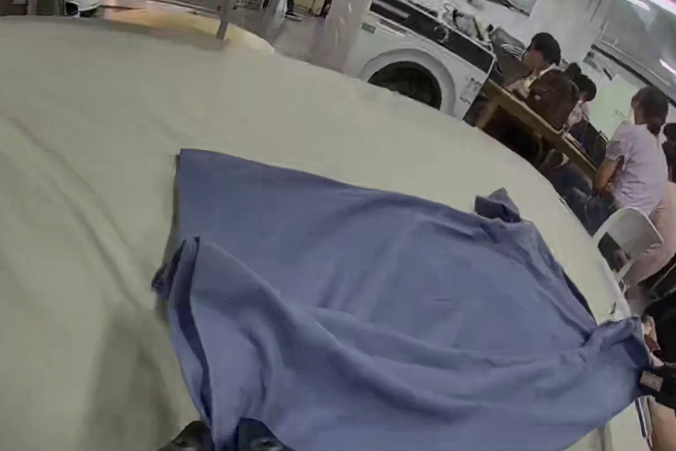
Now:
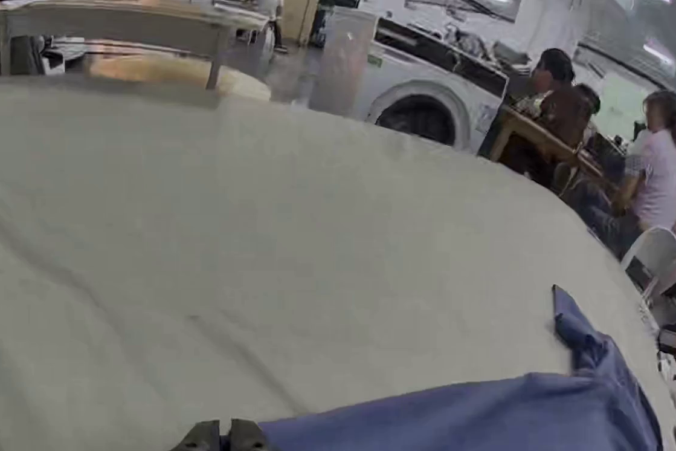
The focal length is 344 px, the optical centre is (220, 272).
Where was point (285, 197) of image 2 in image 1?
[268, 108]
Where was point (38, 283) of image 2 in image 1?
[94, 130]
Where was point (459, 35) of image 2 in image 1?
[456, 15]
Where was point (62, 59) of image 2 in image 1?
[78, 10]
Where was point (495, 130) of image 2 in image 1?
[481, 102]
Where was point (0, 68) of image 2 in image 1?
[28, 12]
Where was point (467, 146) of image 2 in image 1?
[451, 112]
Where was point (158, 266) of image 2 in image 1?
[175, 129]
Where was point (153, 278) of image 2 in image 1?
[171, 134]
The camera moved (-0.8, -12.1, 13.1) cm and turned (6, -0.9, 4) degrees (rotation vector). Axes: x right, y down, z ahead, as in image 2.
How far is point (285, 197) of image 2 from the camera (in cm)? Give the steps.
Match in image 1: (268, 108)
Lens distortion: too large to triangulate
Depth ≈ 39.0 cm
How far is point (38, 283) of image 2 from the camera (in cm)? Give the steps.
Match in image 1: (94, 130)
Lens distortion: too large to triangulate
Depth ≈ 23.7 cm
